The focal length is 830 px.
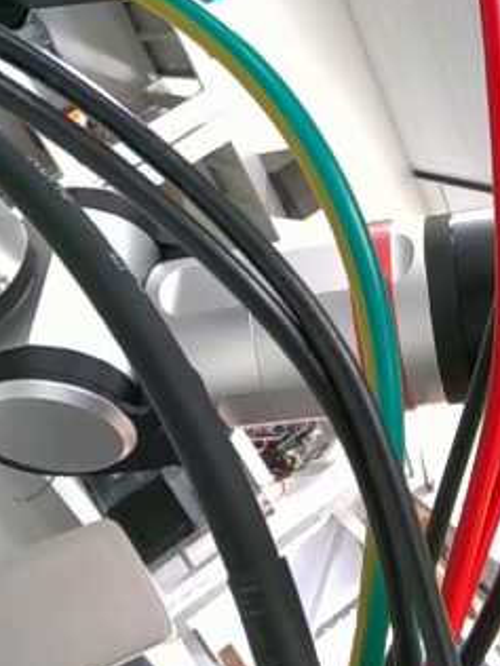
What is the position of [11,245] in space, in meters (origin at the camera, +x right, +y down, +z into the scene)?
(-0.104, -0.038, 0.370)

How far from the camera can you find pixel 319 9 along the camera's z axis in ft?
9.551

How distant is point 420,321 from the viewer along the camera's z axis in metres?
0.344

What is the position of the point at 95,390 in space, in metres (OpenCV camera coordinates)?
(-0.067, 0.026, 0.368)

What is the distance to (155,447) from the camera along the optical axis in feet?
1.282

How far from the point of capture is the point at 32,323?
1.228 ft

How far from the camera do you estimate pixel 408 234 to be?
0.358 meters

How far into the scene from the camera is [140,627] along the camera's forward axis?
118.8cm

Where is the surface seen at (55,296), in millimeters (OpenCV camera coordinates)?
(-88, -16, 383)

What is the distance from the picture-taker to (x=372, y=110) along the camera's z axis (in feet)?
10.324

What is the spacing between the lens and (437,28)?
2.684 meters

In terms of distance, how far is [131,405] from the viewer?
0.375m
